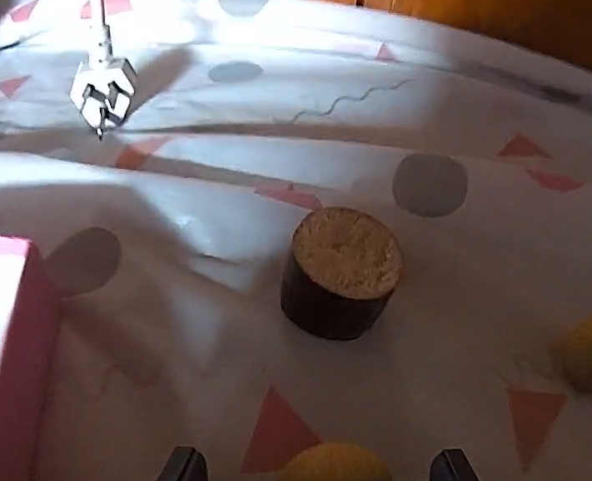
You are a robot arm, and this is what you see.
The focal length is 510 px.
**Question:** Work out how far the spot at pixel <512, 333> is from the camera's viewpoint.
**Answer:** 17.0 cm

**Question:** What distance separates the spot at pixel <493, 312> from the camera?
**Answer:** 17.6 cm

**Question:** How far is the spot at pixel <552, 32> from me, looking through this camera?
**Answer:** 30.0 cm

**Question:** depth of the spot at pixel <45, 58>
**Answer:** 29.2 cm

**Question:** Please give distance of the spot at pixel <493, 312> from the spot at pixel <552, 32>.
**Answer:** 23.6 cm

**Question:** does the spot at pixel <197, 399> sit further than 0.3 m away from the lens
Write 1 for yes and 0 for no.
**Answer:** 0

